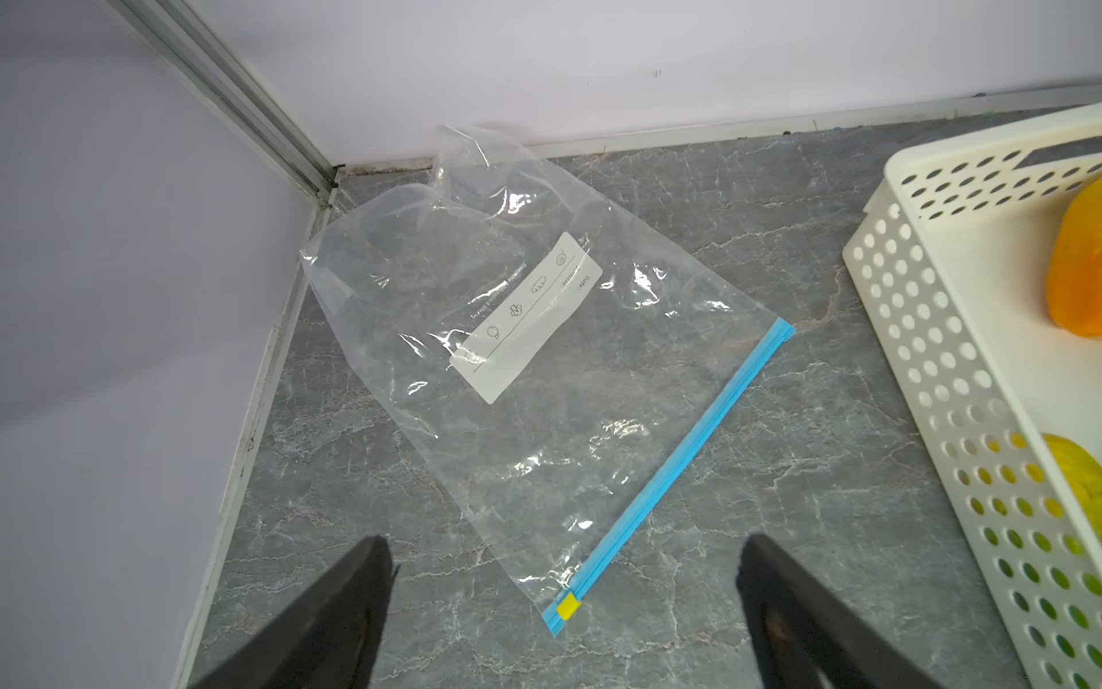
width of the bag in millimeters?
266 mm
how far away is the blue zipper strip near column 782, row 331 from the bag near column 553, row 348
Measure in millimeters.
178 mm
Say the depth of the bag. Measure in millimeters.
324 mm
